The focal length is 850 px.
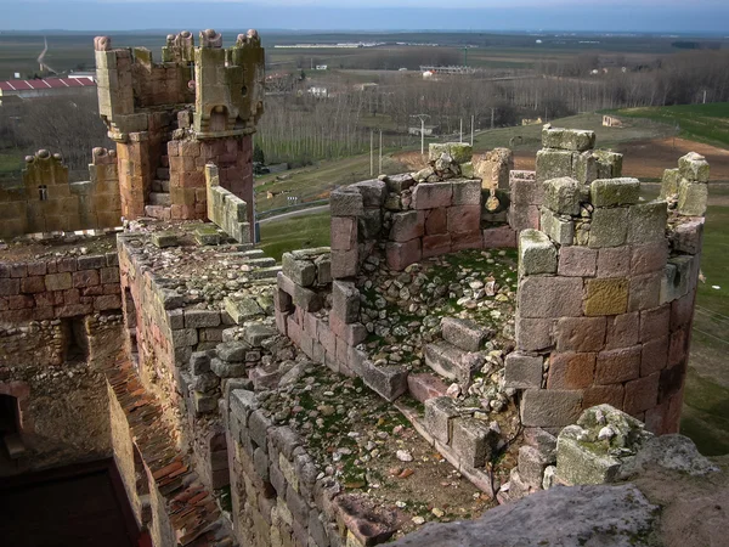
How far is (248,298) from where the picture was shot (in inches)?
468

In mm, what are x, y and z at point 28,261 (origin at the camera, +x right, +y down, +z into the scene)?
(-6004, -206, 15258)

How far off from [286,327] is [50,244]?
28.1ft

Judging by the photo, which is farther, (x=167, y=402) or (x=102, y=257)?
(x=102, y=257)

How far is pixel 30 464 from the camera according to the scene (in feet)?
52.3

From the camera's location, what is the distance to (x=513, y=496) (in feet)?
21.3

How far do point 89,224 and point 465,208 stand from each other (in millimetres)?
10585

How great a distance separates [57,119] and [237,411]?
66.6 metres

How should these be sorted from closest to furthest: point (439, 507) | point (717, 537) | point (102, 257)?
point (717, 537)
point (439, 507)
point (102, 257)

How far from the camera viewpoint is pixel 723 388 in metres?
20.9

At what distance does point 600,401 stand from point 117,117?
12243mm

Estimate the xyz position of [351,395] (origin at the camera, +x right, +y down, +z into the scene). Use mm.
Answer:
(-125, 1201, 8398)

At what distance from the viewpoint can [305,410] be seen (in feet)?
27.1

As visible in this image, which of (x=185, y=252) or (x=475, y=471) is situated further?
(x=185, y=252)

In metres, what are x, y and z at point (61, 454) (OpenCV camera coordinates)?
(-5.75, 3.42, 16.20)

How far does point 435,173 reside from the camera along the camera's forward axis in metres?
9.38

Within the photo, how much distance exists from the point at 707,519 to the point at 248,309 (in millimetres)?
8367

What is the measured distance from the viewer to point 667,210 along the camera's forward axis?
23.7 feet

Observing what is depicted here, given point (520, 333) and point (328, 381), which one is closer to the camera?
point (520, 333)

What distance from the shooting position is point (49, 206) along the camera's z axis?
17.4 metres

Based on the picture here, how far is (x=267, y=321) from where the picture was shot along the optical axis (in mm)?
10891

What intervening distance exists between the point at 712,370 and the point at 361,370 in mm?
16469

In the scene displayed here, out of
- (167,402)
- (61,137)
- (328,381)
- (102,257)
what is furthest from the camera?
(61,137)
